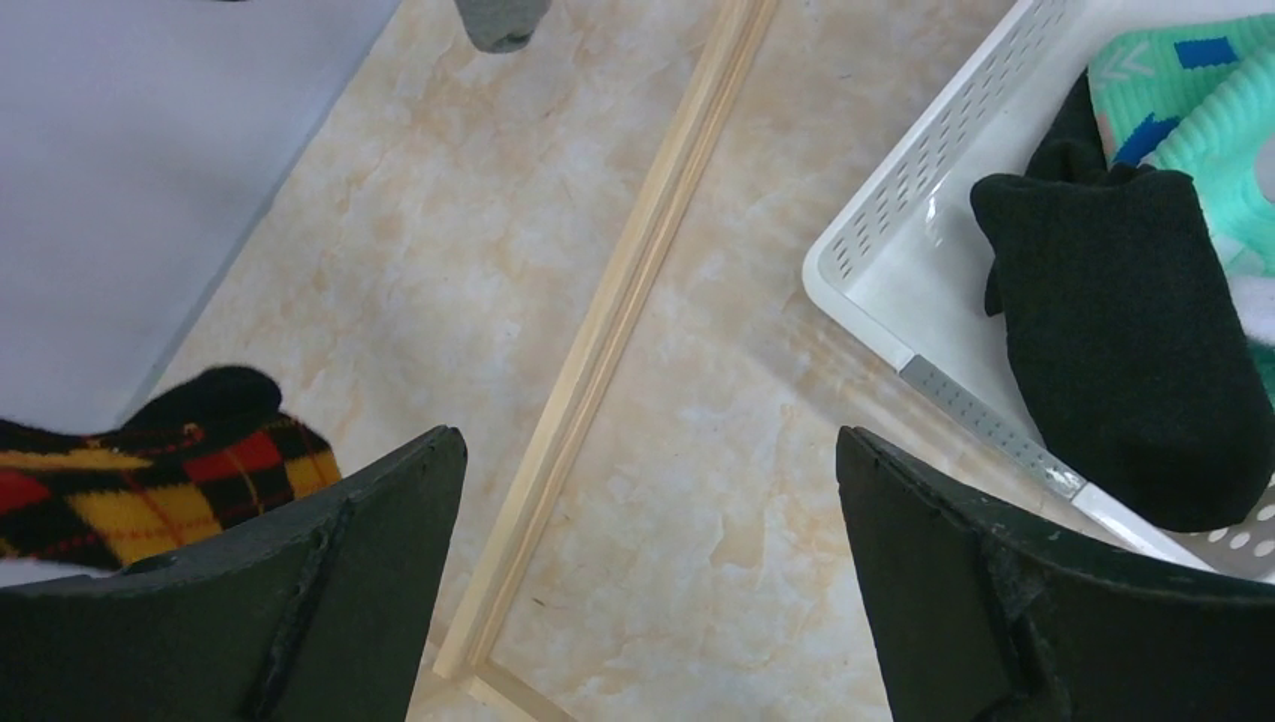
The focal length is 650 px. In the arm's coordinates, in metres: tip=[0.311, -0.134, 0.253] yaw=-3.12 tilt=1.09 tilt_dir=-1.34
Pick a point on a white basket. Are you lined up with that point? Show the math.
White basket: pixel (901, 254)
Going straight down, the gripper lands at: (803, 467)
Offset right in the image: about 0.058 m
Offset up in the image: about 0.115 m
Image right, in the arm's axes = (cos(yaw), sin(yaw)) = (cos(-3.12), sin(-3.12)) = (-1.000, -0.022)
Image up, in the arm's axes = (-sin(yaw), cos(yaw)) = (0.022, -1.000)
Move = offset right * image right + offset up * image up = 0.058 * (-1.000, -0.022) + 0.115 * (0.022, -1.000) = (-0.055, -0.116) m
Target = tip + move = (0.311, -0.134) + (-0.055, -0.116) = (0.256, -0.250) m
Distance to move = sqrt((-0.055)^2 + (-0.116)^2) = 0.128 m
Lined up (within 0.02 m)? 0.128 >= 0.02, so no
